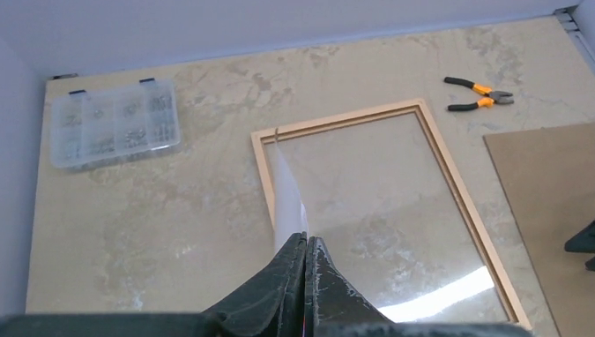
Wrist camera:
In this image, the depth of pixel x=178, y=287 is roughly 580 mm.
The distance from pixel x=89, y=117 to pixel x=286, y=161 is 340 mm.
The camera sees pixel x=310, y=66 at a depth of 771 mm.
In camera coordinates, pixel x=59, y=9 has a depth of 652 mm.
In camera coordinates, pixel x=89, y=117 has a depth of 669 mm.
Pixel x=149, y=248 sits 608 mm from the camera.
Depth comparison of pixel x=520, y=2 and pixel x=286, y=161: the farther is pixel x=520, y=2.
